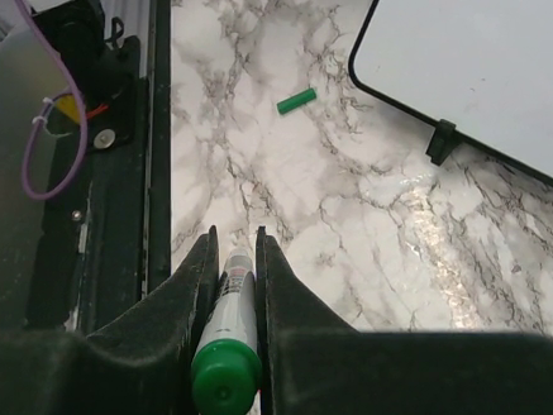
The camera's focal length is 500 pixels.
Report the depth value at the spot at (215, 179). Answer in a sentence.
The camera is 0.499 meters from the spot at (215, 179).
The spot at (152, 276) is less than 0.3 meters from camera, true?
no
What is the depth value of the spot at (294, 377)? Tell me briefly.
Roughly 0.043 meters.
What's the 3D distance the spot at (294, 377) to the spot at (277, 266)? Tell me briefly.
Looks like 0.081 meters.
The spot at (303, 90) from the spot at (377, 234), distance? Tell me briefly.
Estimated: 0.193 meters.
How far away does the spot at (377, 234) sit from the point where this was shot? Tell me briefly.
0.409 meters or so.
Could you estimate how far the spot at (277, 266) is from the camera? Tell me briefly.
Maybe 0.123 meters.
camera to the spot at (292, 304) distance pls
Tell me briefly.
Somewhere near 0.097 meters.
